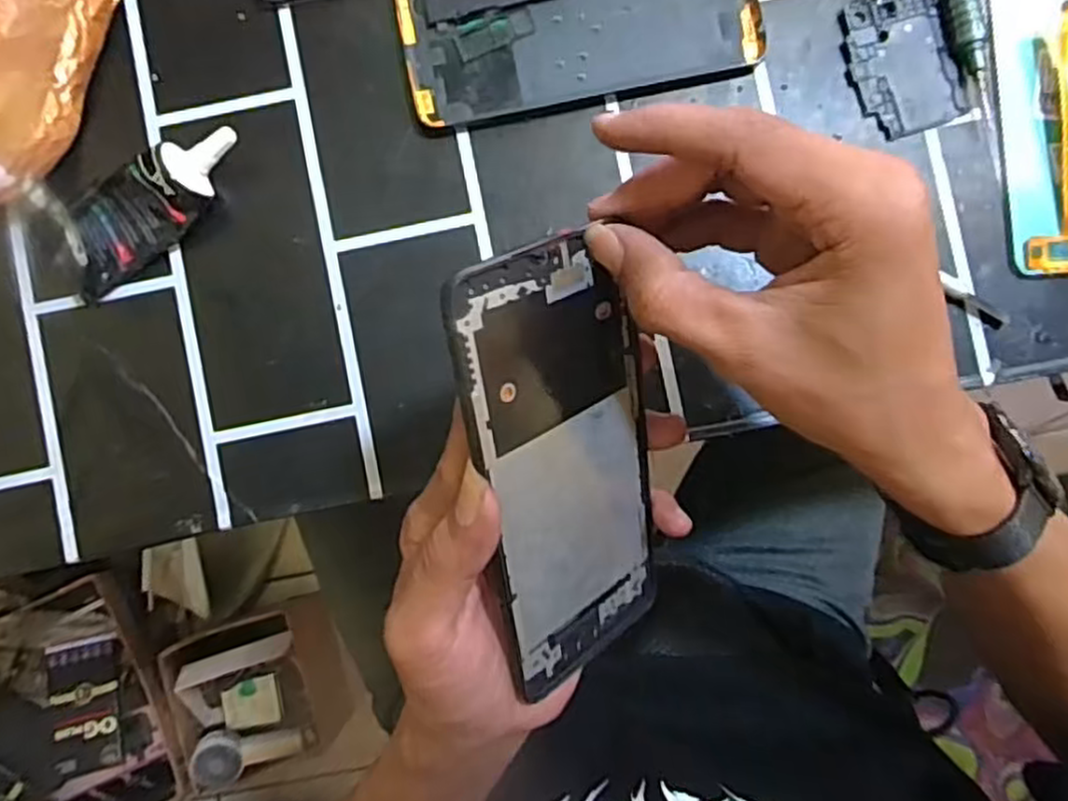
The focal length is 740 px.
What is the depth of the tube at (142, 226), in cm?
33.3
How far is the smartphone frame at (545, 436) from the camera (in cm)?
25.4
